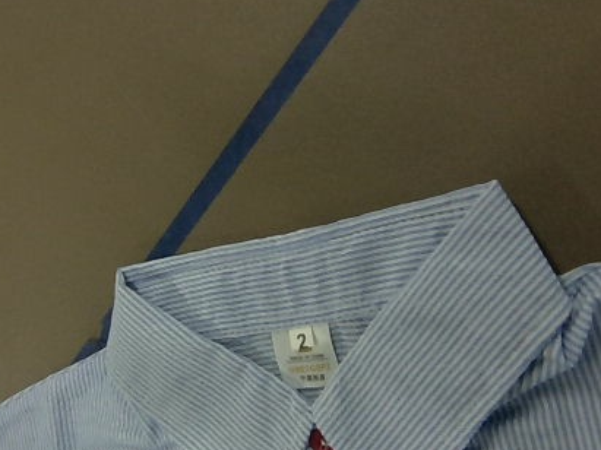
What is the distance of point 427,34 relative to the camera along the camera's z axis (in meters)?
0.242

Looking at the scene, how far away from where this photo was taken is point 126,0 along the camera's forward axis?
0.980ft

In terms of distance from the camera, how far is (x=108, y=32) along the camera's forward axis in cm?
30.3

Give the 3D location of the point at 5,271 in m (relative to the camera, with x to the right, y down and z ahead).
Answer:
(-0.148, 0.023, 0.330)

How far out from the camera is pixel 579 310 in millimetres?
215

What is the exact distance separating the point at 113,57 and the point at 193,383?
14.8 cm

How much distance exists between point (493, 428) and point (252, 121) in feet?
0.476

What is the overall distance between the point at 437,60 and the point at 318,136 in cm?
5.1

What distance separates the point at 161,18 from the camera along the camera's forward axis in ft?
0.955

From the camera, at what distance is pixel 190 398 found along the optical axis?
27.8 centimetres

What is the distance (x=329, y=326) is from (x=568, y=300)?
0.083 meters

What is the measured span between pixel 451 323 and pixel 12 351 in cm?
21.9

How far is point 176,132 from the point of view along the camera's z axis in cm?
28.7

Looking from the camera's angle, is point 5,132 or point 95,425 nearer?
point 95,425

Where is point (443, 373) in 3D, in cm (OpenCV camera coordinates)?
(4.9, 5.1, 23.4)

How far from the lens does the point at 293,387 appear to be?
0.263 metres

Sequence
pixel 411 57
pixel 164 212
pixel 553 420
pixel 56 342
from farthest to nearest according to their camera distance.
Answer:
1. pixel 56 342
2. pixel 164 212
3. pixel 411 57
4. pixel 553 420

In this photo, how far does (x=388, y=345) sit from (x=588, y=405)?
2.62 inches

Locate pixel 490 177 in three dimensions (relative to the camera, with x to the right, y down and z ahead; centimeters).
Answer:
(6.4, -1.6, 23.3)

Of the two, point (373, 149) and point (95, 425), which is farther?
point (95, 425)

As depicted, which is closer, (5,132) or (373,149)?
(373,149)

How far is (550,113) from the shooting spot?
225mm

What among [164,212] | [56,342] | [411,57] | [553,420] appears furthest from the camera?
[56,342]
